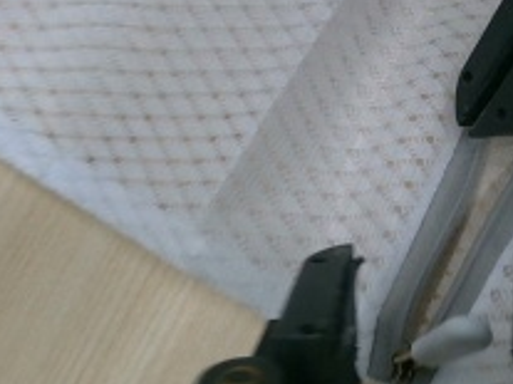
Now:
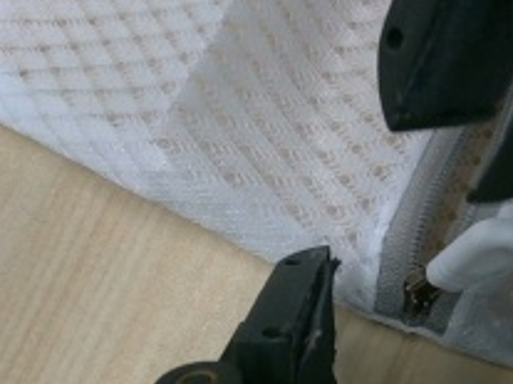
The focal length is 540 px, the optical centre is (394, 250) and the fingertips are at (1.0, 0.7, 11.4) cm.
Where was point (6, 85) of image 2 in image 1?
[75, 169]
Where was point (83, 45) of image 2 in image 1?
[140, 140]
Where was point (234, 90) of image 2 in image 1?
[262, 187]
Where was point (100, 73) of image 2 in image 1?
[153, 166]
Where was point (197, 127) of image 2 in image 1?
[231, 219]
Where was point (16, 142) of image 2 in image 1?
[78, 216]
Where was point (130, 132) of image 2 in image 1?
[176, 220]
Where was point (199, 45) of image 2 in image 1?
[236, 149]
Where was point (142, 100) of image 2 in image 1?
[187, 193]
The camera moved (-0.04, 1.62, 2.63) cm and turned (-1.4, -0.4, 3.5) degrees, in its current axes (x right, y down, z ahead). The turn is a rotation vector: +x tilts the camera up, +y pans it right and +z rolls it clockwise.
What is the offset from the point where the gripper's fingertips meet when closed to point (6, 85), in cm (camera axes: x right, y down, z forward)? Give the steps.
In image 1: (75, 169)
Lens distortion: small
Corrected for the turn = (75, 169) rotated by (1.4, 0.4, -3.5) degrees = (74, 175)
Disparity in y = 175 − 85 = 90 px
Pixels from centre = 175 − 250 = -75 px
Depth = (focal length × move down − pixels from centre × move ahead) / disparity = (540 × 1.62 − (-75) × 2.63) / 90 = (874.8 − (-197.25)) / 90 = 1072.05 / 90 = 11.9 cm
Right of the camera ≈ -8.7 cm
Down from the camera ≈ -3.7 cm
Offset = (right, down, depth) − fingertips = (-8.7, -3.7, 11.9) − (1.0, 0.7, 11.4) = (-9.7, -4.4, 0.5) cm
Would closing now pinch that exact spot? no
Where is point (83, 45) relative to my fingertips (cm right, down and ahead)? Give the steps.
In image 1: (140, 140)
Lens distortion: small
Corrected for the turn = (140, 140) rotated by (1.4, 0.4, -3.5) degrees = (137, 142)
Disparity in y = 142 − 45 = 97 px
Pixels from centre = 142 − 250 = -108 px
Depth = (focal length × move down − pixels from centre × move ahead) / disparity = (540 × 1.62 − (-108) × 2.63) / 97 = (874.8 − (-284.04)) / 97 = 1158.84 / 97 = 11.9 cm
Right of the camera = (x − centre x) × depth / focal length = (83 − 394) × 11.9 / 540 = -6.9 cm
Down from the camera = (y − centre y) × depth / focal length = (45 − 250) × 11.9 / 540 = -4.5 cm
Offset = (right, down, depth) − fingertips = (-6.9, -4.5, 11.9) − (1.0, 0.7, 11.4) = (-7.9, -5.2, 0.5) cm
Would closing now pinch that exact spot? no
